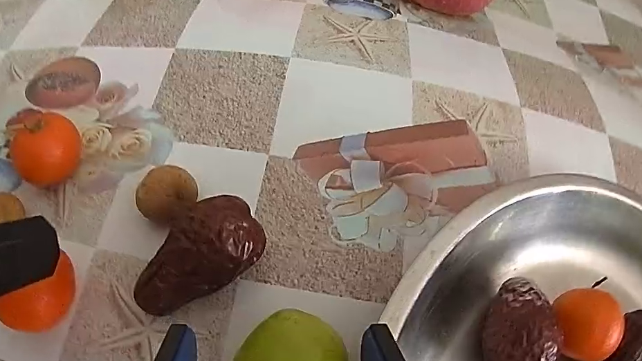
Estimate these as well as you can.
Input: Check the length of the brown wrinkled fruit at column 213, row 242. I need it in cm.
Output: approx. 5.5cm
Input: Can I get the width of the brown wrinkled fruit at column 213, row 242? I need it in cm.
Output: approx. 2.8cm
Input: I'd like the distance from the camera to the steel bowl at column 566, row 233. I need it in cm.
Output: approx. 16.6cm
